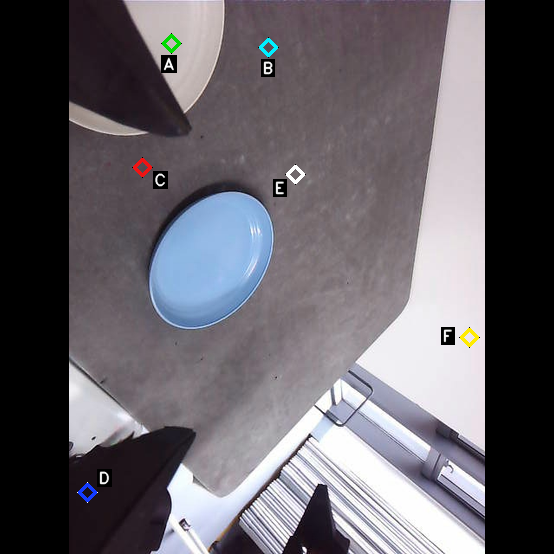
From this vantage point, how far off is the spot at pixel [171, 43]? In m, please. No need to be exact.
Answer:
0.38 metres
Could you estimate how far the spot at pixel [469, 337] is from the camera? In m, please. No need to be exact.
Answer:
1.14 metres
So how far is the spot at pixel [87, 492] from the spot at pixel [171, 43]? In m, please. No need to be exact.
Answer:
0.40 metres
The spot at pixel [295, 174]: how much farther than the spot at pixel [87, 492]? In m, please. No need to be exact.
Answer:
0.50 metres
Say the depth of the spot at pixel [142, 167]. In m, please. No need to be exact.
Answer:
0.41 metres
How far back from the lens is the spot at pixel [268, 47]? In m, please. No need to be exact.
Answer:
0.45 metres
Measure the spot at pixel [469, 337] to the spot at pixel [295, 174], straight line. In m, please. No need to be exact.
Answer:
0.83 metres
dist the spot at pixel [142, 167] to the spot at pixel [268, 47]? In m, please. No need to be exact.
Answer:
0.20 metres
